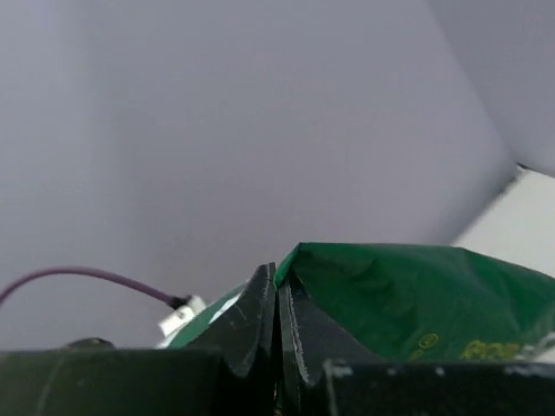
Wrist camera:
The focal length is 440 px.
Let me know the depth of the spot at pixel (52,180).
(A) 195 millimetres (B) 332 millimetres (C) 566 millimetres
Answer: C
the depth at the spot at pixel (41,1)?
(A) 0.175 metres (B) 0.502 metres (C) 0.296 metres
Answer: B
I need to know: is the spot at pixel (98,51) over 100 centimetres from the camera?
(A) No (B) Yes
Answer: A
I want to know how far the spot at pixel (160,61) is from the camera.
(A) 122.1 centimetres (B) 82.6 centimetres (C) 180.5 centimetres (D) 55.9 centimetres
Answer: D
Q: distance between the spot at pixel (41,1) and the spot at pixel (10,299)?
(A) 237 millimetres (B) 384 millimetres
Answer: B
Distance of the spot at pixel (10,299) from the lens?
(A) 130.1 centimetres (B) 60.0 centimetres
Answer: B
